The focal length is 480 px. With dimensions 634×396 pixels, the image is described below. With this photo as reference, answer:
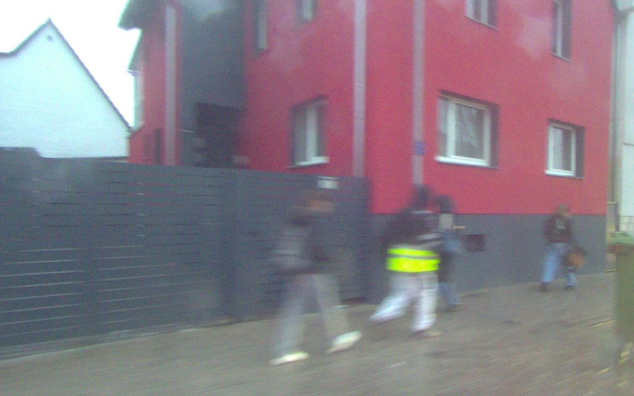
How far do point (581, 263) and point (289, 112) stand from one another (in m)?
6.45

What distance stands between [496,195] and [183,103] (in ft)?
23.2

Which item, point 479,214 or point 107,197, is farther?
point 479,214

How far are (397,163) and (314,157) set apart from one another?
2.31 metres

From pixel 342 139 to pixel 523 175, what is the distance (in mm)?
4066

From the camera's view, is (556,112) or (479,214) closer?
(479,214)

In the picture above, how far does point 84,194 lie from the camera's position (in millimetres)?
5197

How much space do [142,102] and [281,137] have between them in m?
6.88

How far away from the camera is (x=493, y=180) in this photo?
8961mm

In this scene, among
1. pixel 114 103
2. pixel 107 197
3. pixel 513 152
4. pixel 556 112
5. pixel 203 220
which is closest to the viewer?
pixel 107 197

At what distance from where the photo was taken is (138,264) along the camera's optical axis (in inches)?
217

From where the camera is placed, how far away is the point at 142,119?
49.9ft

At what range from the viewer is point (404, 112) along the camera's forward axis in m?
7.62

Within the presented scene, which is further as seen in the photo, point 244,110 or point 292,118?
point 244,110

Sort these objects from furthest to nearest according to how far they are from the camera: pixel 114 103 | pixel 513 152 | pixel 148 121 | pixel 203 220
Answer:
pixel 114 103 → pixel 148 121 → pixel 513 152 → pixel 203 220

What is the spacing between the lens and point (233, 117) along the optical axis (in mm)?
12645

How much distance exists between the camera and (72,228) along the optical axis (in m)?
5.13

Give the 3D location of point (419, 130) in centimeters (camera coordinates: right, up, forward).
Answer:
(159, 100, 737)

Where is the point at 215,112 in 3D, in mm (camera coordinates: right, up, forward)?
(-2504, 2046, 12474)

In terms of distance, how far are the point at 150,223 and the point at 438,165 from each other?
15.6 ft

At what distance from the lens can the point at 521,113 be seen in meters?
9.51

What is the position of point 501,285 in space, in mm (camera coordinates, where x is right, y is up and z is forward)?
(3502, -1602, 8807)

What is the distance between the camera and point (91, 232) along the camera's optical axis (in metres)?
5.25
